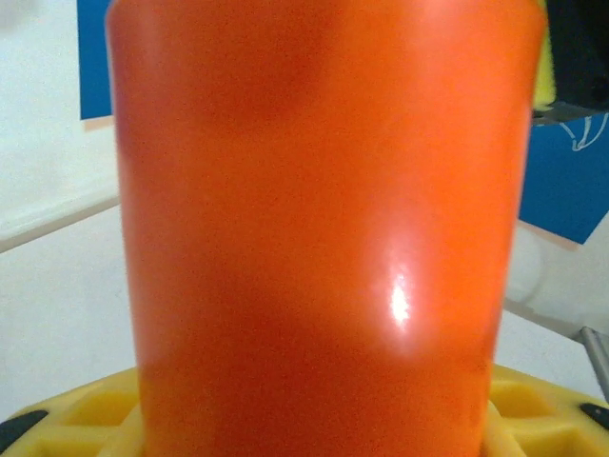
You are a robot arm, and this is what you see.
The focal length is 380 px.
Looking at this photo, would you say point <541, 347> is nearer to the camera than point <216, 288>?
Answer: no
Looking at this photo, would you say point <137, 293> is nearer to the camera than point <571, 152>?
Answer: yes
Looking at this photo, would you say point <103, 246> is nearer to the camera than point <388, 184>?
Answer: no
